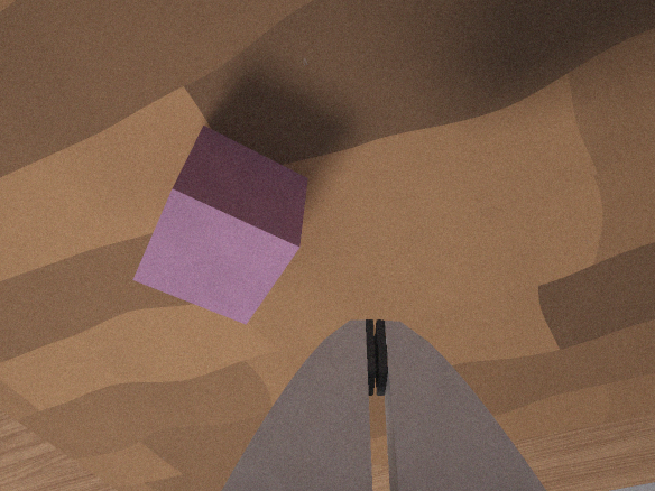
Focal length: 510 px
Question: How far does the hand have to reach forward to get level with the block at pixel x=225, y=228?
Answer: Approximately 2.9cm

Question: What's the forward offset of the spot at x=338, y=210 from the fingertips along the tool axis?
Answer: Approximately 6.9cm

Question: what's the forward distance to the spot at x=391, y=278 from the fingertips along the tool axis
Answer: Approximately 6.7cm

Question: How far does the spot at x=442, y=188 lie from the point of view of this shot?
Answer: Approximately 18.5cm

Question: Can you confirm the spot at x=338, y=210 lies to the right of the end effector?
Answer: No

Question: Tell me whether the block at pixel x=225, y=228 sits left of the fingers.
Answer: Yes

